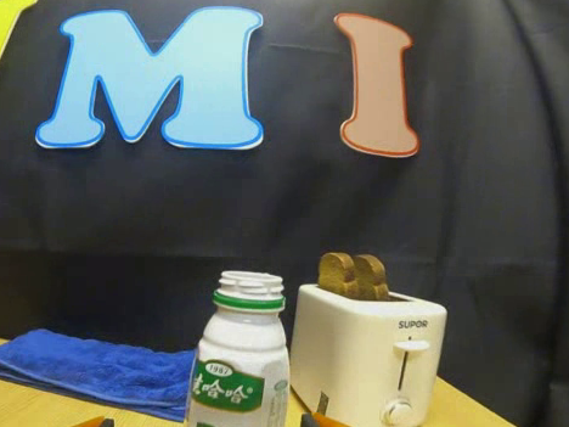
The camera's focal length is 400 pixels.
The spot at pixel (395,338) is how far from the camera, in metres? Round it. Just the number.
0.35
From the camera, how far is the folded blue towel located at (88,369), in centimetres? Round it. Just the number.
40
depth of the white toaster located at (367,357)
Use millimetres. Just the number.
348
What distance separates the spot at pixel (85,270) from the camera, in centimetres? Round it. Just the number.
52
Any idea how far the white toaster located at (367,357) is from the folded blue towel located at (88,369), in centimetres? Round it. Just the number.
34
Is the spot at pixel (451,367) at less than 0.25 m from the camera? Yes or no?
no
